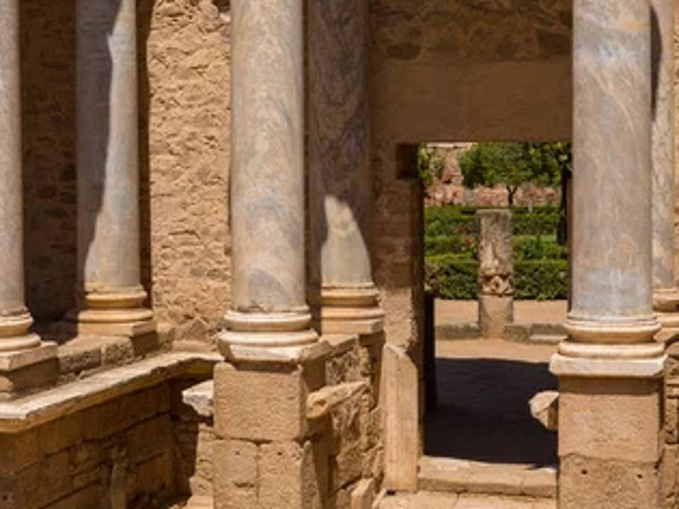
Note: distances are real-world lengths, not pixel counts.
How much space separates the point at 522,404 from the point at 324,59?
5788mm

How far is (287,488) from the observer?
8893 mm

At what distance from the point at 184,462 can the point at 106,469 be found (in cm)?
135

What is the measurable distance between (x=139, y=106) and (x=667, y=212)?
4.54 meters

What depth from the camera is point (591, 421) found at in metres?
8.19

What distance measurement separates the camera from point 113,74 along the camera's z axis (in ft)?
36.6

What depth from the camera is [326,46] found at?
10.9 meters

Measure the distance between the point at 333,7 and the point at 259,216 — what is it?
8.45 feet

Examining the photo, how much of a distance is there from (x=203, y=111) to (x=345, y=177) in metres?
1.42

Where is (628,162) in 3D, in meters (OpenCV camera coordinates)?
(1.76, -0.56, 8.25)

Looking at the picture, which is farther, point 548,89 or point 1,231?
point 548,89

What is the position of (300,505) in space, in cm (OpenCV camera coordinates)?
(-26, 166, 888)

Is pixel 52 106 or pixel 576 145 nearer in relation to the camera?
pixel 576 145

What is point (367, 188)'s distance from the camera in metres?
11.0

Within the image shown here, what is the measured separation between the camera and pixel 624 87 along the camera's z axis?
822 cm

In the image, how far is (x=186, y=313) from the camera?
11.5 meters

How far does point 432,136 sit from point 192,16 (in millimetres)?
2315

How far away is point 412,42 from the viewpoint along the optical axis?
1111 centimetres

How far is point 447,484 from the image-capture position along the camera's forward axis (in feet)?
35.9

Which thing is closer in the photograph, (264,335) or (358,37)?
(264,335)

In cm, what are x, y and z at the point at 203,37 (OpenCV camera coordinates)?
(-116, -185, 1136)
